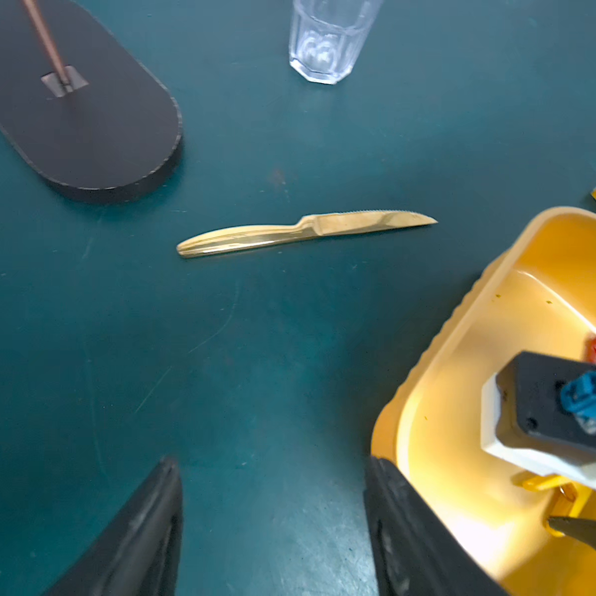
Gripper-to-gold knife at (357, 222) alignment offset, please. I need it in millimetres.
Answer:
66 mm right and 10 mm up, then it's aligned.
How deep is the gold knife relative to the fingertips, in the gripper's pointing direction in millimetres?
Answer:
211 mm.
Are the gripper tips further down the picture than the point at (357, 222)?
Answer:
Yes.
